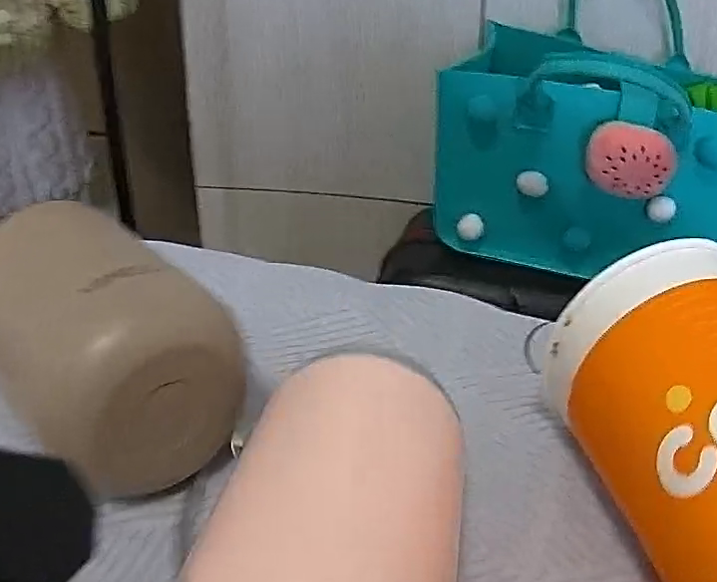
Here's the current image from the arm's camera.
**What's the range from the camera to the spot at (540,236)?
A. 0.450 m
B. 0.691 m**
B

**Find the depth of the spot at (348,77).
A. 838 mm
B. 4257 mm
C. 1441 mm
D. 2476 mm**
A

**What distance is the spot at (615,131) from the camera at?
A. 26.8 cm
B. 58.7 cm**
B

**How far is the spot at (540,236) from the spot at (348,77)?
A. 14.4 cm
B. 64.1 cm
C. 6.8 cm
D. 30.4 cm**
D

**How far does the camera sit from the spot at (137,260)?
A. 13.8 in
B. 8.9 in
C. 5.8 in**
B

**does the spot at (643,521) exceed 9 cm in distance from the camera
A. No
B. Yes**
B

